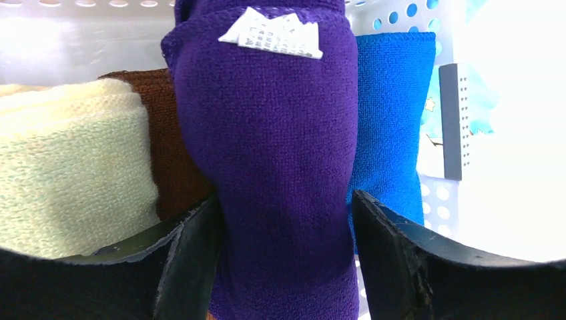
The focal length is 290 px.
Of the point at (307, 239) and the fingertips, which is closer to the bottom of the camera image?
The point at (307, 239)
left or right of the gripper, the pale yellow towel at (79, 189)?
Left
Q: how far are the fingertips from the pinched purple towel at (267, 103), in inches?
Approx. 2.8 in
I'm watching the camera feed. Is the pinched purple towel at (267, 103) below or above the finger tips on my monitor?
Above
